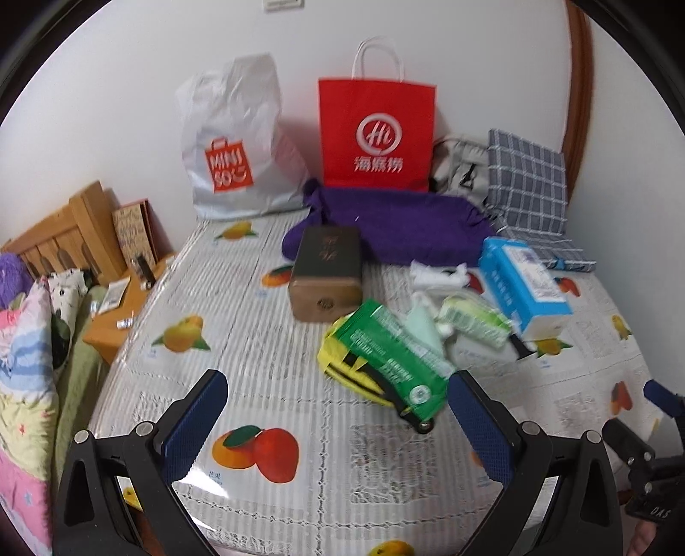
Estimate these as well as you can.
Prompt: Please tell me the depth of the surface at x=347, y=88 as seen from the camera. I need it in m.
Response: roughly 0.375 meters

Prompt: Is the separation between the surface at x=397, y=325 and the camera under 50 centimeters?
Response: yep

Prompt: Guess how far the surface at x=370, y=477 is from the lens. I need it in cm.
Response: roughly 18.8 centimeters

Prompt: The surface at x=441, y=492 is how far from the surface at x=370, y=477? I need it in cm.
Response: roughly 6.7 centimeters

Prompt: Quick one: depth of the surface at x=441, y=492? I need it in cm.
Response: roughly 17.2 centimeters

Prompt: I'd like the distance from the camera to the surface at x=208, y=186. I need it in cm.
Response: roughly 43.6 centimeters

